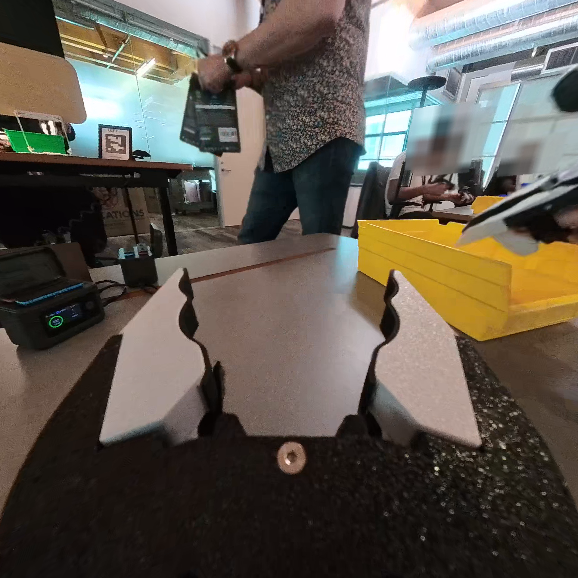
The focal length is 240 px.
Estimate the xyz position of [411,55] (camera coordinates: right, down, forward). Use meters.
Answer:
(1.983, -3.797, 3.939)

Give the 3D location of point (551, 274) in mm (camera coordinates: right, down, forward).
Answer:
(402, -22, 372)

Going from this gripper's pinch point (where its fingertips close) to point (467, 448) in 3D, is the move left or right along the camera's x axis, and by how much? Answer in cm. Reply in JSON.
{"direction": "right", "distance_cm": 4.0}

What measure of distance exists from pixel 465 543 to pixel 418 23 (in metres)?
5.659

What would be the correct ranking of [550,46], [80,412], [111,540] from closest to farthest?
[111,540] < [80,412] < [550,46]

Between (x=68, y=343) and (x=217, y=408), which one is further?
(x=68, y=343)

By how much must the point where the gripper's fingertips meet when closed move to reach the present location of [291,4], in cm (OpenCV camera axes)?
(0.6, -67.4, 43.4)

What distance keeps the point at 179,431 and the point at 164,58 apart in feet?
14.599

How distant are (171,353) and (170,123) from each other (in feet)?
13.717

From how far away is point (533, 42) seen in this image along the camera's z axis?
11.431ft

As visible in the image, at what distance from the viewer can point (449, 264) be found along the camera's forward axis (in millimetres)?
309

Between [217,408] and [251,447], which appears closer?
[251,447]

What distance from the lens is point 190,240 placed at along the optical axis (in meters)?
3.275

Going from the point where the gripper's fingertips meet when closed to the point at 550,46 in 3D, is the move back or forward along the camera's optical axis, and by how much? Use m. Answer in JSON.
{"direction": "forward", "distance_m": 3.864}

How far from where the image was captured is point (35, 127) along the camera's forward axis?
1.156 meters

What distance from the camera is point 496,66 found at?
14.913 ft

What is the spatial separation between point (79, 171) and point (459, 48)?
568.3cm

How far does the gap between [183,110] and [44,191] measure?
2.908m

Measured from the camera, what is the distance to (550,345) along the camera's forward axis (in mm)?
300

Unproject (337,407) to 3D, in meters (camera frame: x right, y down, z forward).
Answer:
(0.041, 0.100, 0.204)

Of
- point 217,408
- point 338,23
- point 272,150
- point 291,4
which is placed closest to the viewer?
point 217,408

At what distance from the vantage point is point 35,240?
1.349 meters

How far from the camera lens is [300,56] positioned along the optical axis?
698 millimetres

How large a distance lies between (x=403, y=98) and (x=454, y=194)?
400.4 centimetres

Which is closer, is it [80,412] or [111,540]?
[111,540]

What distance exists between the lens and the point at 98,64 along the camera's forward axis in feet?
8.715

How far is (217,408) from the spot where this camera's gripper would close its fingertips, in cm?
13.5
